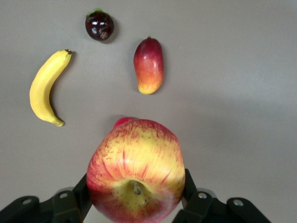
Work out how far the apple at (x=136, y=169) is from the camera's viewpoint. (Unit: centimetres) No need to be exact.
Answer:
11
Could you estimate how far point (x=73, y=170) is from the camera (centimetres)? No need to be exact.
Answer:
50
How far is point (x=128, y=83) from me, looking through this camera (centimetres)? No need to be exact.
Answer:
45
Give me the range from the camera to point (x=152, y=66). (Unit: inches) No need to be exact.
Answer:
15
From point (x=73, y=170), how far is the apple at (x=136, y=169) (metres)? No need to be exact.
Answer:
0.46
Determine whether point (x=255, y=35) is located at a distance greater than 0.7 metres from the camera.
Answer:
no
